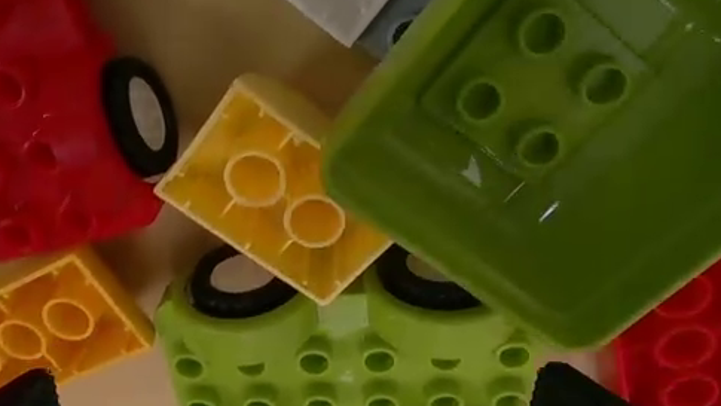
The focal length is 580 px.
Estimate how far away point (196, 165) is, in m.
0.126
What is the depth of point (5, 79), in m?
0.118
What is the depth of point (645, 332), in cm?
13.7
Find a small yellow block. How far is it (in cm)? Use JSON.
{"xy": [254, 183], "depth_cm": 12.5}
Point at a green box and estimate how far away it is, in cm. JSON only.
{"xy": [519, 198], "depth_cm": 10.8}
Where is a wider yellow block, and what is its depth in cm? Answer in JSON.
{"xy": [33, 329], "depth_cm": 14.7}
